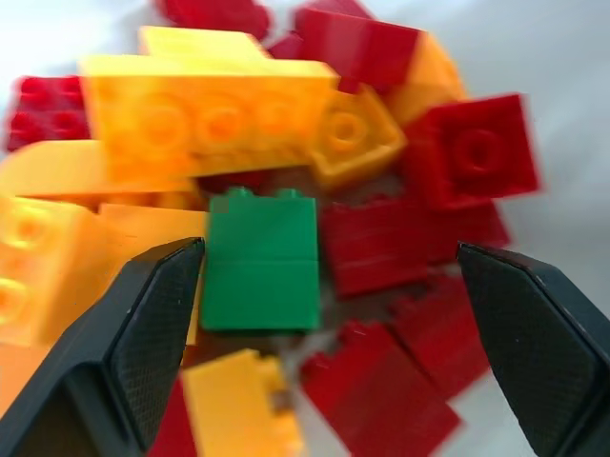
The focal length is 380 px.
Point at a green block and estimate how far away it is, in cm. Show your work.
Position in the image: (261, 278)
Edges: (260, 197), (260, 328)
Span in pixels = 328 - 197 = 131 px
Physical span ≈ 3.7 cm
Depth = focal length * physical span / span in pixels = 380 * 3.7 / 131 = 10.7 cm
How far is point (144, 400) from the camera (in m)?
0.07
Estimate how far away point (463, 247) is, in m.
0.10
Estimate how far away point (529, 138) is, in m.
0.11
